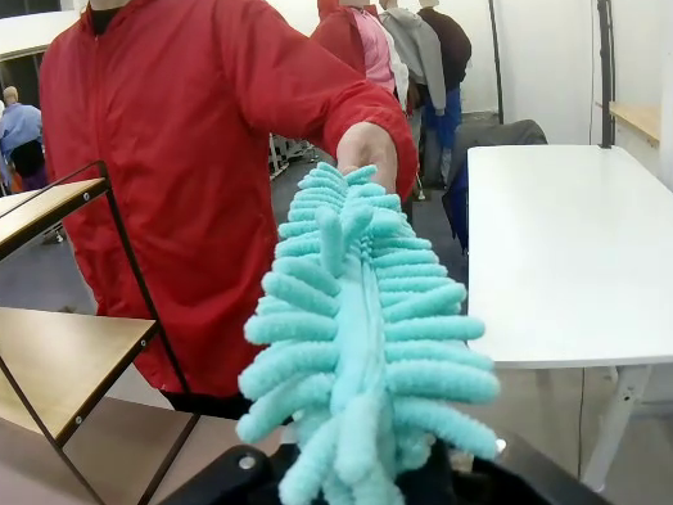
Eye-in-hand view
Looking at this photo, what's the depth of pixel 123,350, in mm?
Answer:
471 millimetres.
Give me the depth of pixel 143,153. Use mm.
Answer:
627 millimetres.
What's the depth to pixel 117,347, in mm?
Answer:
476 millimetres.
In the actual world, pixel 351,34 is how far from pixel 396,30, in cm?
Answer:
92.5 centimetres.
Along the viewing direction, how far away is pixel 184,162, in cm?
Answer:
63.3 centimetres.
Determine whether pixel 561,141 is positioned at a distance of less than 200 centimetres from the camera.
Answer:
No.
